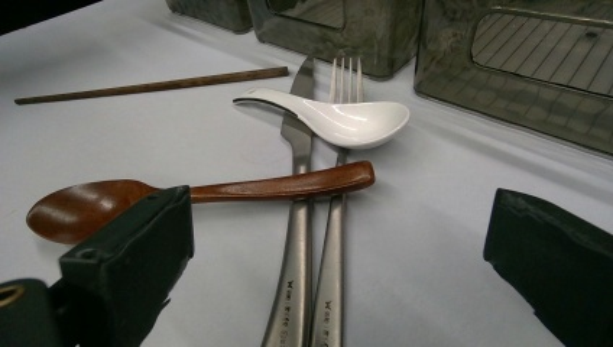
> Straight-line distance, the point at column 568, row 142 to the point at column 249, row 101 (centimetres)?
19.7 cm
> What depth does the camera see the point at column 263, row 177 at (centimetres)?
17.9 cm
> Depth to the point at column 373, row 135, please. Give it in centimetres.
16.9 cm
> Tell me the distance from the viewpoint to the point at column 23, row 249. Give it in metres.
0.170 m
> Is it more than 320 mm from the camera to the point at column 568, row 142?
no
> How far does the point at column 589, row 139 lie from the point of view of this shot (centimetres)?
15.9 cm
